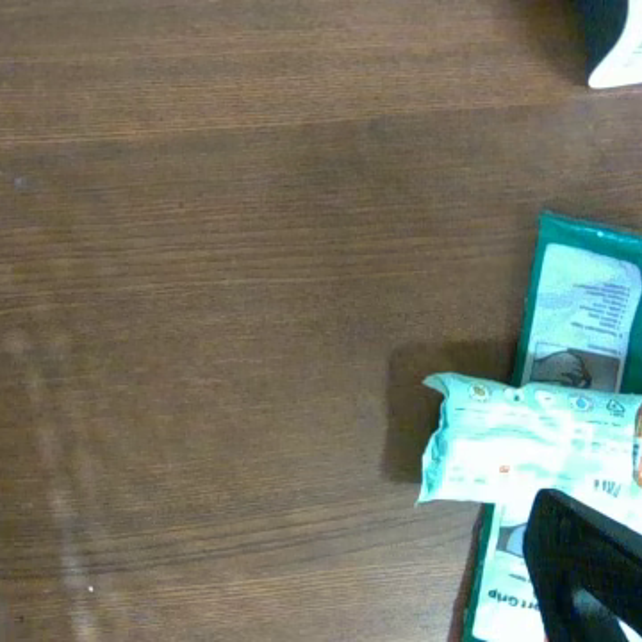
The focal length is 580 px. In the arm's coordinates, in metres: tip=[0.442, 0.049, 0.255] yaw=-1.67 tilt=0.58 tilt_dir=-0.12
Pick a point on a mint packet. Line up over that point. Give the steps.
Mint packet: pixel (637, 304)
Spot straight below the gripper: (236, 430)
Gap right in the image: about 0.246 m
Gap up in the image: about 0.079 m
Image right, in the arm's axes = (cos(yaw), sin(yaw)) = (cos(-1.67), sin(-1.67)) = (-0.099, -0.995)
Image up, in the arm's axes = (-sin(yaw), cos(yaw)) = (0.995, -0.099)
Move = gap right * image right + gap up * image up = 0.246 * (-0.099, -0.995) + 0.079 * (0.995, -0.099) = (0.054, -0.253) m
New position = tip + move = (0.442, 0.049) + (0.054, -0.253) = (0.496, -0.204) m
Distance to move = sqrt(0.054^2 + (-0.253)^2) = 0.259 m
Lined up before moving (within 0.02 m)? 0.259 >= 0.02, so no
